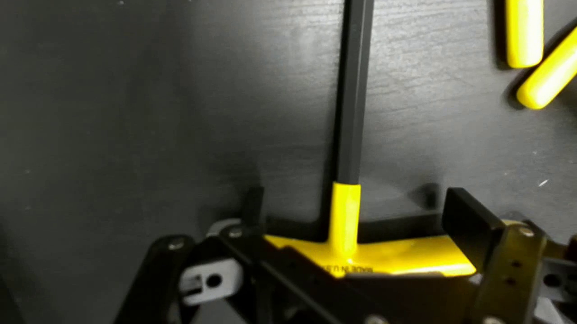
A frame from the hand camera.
I want to know how far the table seen at (135, 112) is from the screwdriver seen at (347, 198).
(1) 10.4 centimeters
(2) 73.8 centimeters
(3) 38.4 centimeters
(4) 20.0 centimeters
(1)
I want to know how far the shaft seen at (354, 99) is from the camera.
(1) 15.0 centimeters
(2) 64.4 centimeters
(3) 31.0 centimeters
(4) 7.2 centimeters
(1)
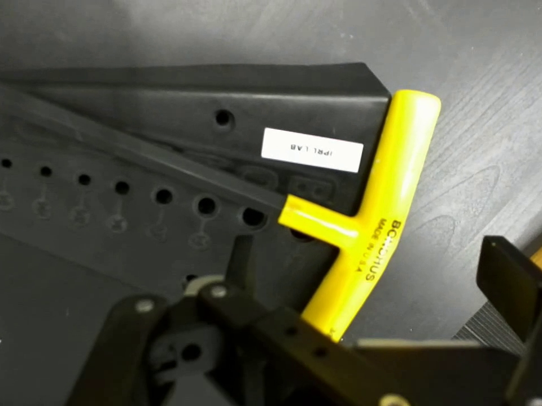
I want to know how far the yellow T-handled screwdriver seen at (403, 152) is from the flat black panel seen at (149, 109).
(1) 10.1 centimeters
(2) 3.9 centimeters
(3) 6.3 centimeters
(1)
I want to know how far the flat black panel seen at (149, 109) is from the camera.
(1) 9.2 centimeters
(2) 56.0 centimeters
(3) 16.8 centimeters
(4) 30.6 centimeters
(3)
